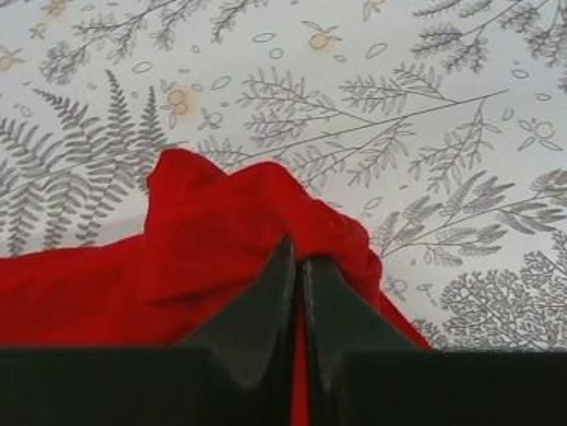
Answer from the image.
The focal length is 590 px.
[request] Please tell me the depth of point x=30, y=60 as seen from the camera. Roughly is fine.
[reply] Somewhere near 33 centimetres.
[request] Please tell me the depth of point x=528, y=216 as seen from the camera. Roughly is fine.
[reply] Somewhere near 26 centimetres.
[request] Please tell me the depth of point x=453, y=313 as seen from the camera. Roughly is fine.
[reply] Somewhere near 26 centimetres.
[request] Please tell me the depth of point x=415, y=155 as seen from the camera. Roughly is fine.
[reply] Somewhere near 27 centimetres.
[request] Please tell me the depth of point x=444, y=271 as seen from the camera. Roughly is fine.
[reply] Somewhere near 27 centimetres.
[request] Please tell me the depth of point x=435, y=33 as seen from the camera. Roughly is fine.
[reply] Somewhere near 28 centimetres.
